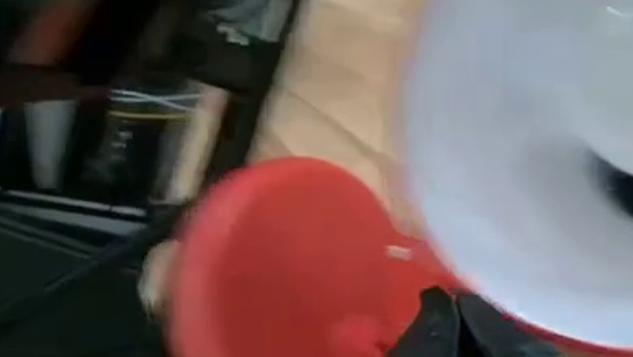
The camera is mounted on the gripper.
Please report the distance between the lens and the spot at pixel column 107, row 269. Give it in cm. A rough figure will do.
~55 centimeters.
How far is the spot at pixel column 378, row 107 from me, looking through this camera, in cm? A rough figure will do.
~39 centimeters.
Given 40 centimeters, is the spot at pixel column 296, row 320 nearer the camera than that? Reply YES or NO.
YES.
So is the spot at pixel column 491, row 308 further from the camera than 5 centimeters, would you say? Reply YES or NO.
YES.
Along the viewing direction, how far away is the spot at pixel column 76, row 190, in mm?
~3213 millimeters.
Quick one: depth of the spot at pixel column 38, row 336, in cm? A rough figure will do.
~56 centimeters.
